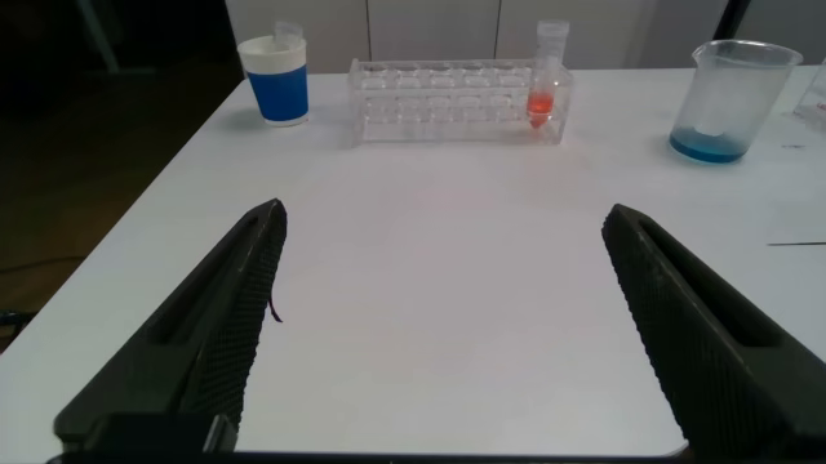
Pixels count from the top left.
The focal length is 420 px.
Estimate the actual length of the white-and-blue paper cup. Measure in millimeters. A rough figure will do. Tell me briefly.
108 mm end to end.
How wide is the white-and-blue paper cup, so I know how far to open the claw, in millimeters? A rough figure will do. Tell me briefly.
64 mm
